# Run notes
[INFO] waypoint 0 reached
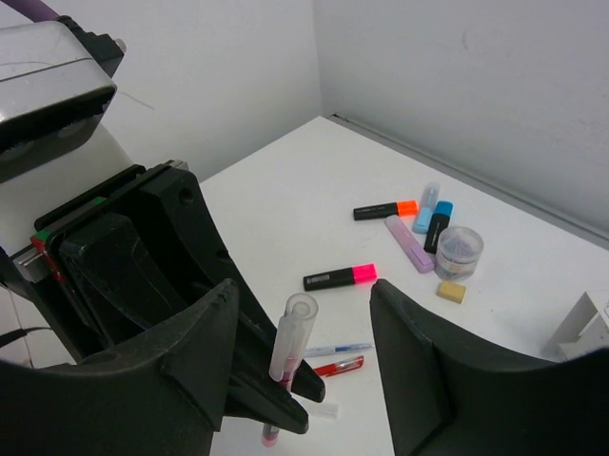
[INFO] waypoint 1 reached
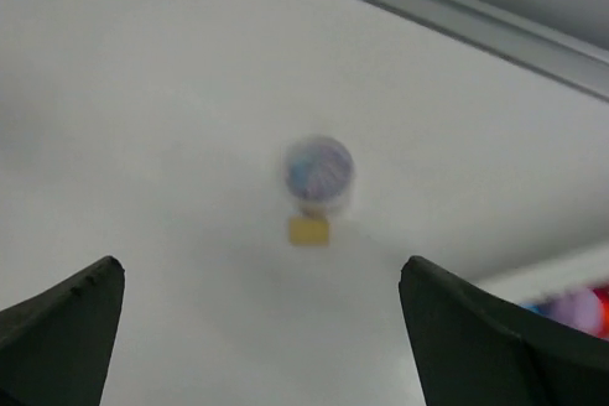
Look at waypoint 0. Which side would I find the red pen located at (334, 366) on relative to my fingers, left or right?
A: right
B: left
A: right
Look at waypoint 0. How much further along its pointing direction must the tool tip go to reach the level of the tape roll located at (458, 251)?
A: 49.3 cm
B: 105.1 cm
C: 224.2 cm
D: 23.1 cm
D: 23.1 cm
